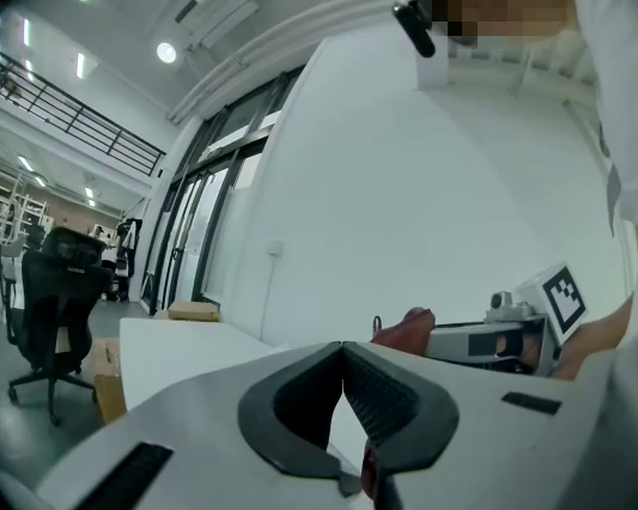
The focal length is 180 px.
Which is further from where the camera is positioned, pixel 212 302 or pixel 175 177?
pixel 175 177

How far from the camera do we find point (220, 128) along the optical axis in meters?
3.234

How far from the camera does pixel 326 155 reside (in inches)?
39.76

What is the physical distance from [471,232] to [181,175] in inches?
181.71

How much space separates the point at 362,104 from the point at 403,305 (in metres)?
1.285

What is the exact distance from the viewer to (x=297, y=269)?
90.0cm

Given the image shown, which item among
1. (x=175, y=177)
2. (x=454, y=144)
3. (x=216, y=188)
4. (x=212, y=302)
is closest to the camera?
(x=454, y=144)

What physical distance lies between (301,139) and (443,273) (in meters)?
1.235

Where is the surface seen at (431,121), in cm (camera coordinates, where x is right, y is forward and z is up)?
(59.6, 73.9, 73.7)

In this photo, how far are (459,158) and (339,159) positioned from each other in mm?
624

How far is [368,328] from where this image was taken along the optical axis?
66.0 cm

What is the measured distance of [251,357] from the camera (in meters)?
0.636

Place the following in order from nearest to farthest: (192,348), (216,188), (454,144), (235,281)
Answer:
(192,348) → (454,144) → (235,281) → (216,188)

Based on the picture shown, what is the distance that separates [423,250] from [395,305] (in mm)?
241

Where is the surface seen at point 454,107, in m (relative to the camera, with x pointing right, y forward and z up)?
(0.753, 0.692, 0.863)

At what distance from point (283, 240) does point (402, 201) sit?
645 mm

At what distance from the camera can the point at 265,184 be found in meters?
1.208

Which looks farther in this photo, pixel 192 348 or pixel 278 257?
pixel 278 257

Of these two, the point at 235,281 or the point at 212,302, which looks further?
the point at 212,302

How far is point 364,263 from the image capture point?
0.737 meters

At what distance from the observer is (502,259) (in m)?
0.477

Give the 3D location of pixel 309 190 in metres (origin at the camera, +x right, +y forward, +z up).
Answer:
(-0.057, 0.992, 0.363)

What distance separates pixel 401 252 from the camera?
0.674 meters
